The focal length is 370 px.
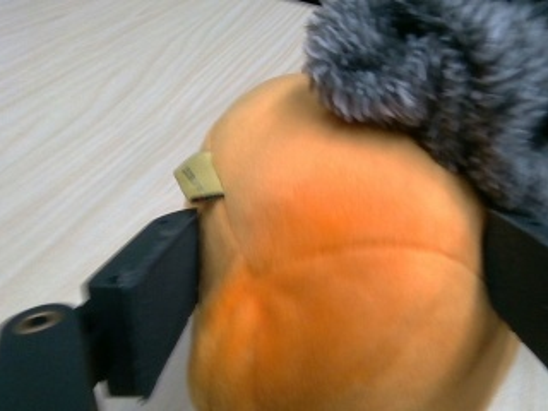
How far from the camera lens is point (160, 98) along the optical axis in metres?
0.288

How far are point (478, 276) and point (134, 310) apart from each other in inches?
2.78

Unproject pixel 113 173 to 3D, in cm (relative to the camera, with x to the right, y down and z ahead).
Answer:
(-9.5, -1.9, 23.2)

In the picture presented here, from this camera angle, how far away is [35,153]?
9.50 inches

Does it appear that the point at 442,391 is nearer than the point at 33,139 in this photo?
Yes

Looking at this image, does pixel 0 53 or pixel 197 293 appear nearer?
pixel 197 293

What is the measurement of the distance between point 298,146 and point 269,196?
1.6 cm

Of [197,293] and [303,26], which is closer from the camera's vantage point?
[197,293]

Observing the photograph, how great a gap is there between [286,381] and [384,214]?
0.127ft

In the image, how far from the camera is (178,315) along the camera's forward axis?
0.271ft

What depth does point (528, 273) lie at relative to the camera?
0.069 m

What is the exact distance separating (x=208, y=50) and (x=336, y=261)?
1.046 feet

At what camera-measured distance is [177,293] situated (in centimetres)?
8.2

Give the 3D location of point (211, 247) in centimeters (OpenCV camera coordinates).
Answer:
(-1.4, 1.0, 8.9)

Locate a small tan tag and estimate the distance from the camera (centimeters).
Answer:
[199,177], 9.0 centimeters

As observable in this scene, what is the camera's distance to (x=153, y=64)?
0.323 m

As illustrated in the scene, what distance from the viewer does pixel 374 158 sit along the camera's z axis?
88 mm

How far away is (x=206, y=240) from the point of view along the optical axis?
0.091 m
